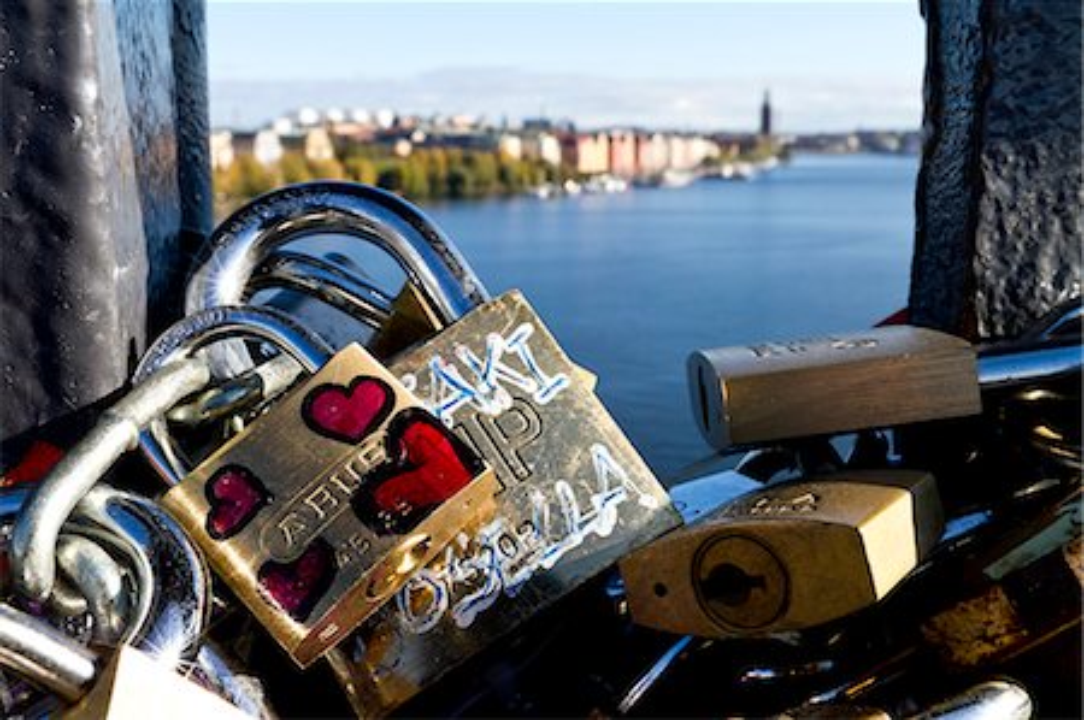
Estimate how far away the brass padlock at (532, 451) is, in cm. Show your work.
Edge pixels: (327, 658), (639, 452)
True size ≈ 6.3 cm
Size in the image = sqrt((639 - 327)^2 + (658 - 452)^2) = 374 px
Focal length ≈ 1170 px
Depth = focal length * true size / size in the image = 1170 * 6.3 / 374 = 19.7 cm
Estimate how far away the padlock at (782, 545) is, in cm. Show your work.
Edge pixels: (624, 590), (943, 526)
True size ≈ 5.3 cm
Size in the image = sqrt((943 - 624)^2 + (590 - 526)^2) = 325 px
Depth = focal length * true size / size in the image = 1170 * 5.3 / 325 = 19.1 cm
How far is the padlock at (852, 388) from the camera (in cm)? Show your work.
Edge pixels: (690, 402), (977, 362)
True size ≈ 5.1 cm
Size in the image = sqrt((977 - 690)^2 + (402 - 362)^2) = 290 px
Depth = focal length * true size / size in the image = 1170 * 5.1 / 290 = 20.6 cm
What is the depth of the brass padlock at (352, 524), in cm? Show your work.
Edge pixels: (230, 588), (436, 417)
True size ≈ 4.1 cm
Size in the image = sqrt((436 - 230)^2 + (588 - 417)^2) = 268 px
Depth = focal length * true size / size in the image = 1170 * 4.1 / 268 = 17.9 cm
